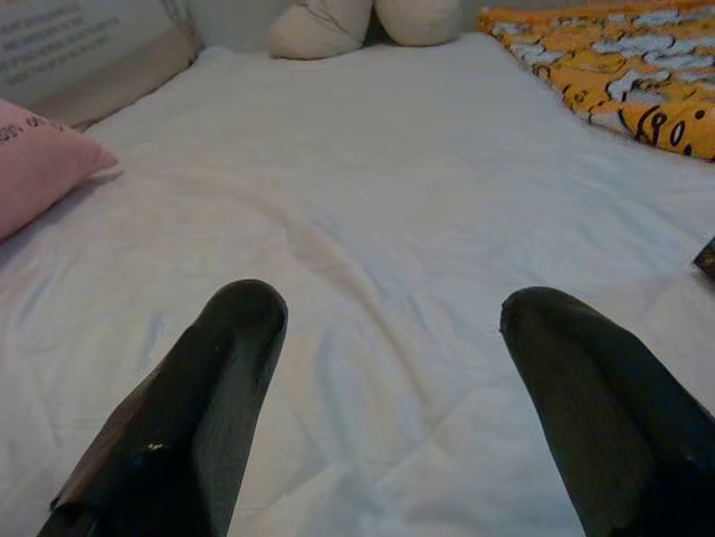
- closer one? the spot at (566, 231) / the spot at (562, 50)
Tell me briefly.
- The spot at (566, 231).
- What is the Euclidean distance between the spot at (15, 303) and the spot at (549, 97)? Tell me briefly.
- The distance is about 73.5 centimeters.
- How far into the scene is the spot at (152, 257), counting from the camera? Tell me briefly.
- That's 43.5 centimeters.
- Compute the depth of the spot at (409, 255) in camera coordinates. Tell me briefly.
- The spot at (409, 255) sits about 41.3 centimeters away.
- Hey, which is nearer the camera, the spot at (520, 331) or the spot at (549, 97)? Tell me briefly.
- The spot at (520, 331) is nearer the lens.
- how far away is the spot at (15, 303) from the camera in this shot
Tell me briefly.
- Depth: 38.7 centimeters.
